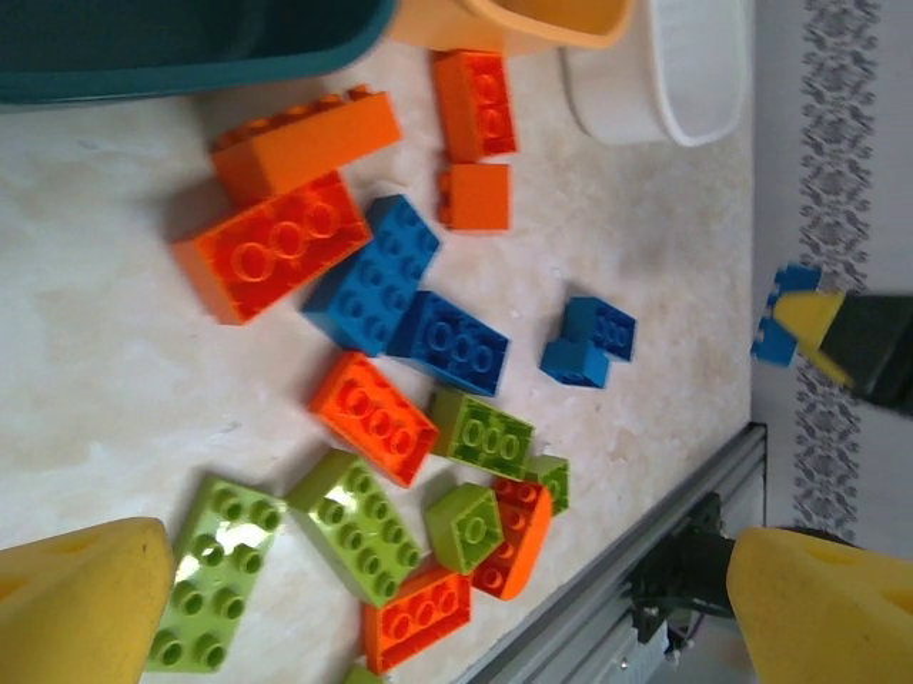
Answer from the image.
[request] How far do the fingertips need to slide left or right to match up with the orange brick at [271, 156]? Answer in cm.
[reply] left: 5.8
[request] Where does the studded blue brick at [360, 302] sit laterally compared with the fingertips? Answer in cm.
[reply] left: 3.6
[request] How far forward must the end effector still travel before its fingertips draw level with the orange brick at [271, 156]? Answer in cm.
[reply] 11.9
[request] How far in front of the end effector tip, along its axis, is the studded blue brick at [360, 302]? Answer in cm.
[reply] 13.6
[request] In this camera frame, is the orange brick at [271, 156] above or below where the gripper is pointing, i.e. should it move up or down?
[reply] up
